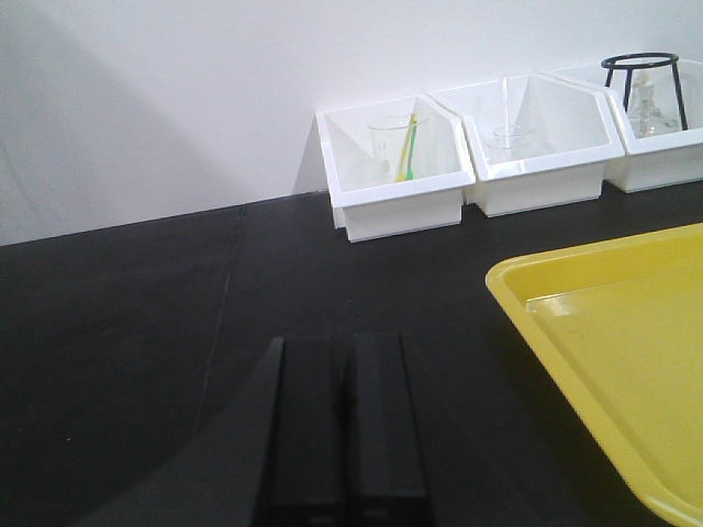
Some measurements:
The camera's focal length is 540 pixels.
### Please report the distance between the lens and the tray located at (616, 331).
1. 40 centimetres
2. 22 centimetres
1.

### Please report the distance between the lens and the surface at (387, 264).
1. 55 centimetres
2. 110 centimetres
1.

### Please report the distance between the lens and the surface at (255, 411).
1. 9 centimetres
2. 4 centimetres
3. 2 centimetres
1.

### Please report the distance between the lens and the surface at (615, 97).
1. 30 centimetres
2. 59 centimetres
2.

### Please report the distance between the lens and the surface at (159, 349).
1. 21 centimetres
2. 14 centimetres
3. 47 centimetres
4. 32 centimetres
3.

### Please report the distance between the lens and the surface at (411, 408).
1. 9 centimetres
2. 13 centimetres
1.

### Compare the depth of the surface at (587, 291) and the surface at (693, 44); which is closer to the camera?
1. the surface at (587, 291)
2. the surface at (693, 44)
1.

